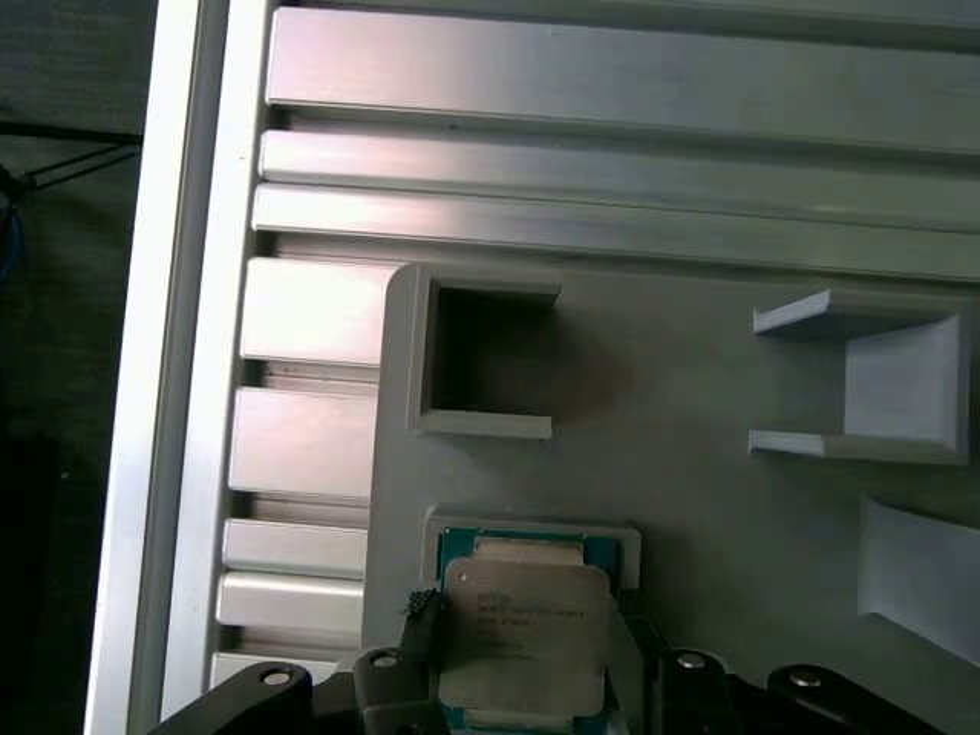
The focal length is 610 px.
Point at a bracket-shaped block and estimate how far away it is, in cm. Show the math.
Position in the image: (907, 352)
Opposite edges: (857, 459), (864, 295)
Size in pixels = √((864 − 857)² + (459 − 295)²) = 164 px
Real size ≈ 3.7 cm
Depth = focal length × real size ÷ size in pixels = 610 × 3.7 ÷ 164 = 13.8 cm
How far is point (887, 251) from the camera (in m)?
0.183
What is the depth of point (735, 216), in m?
0.185
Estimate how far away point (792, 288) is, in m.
0.177
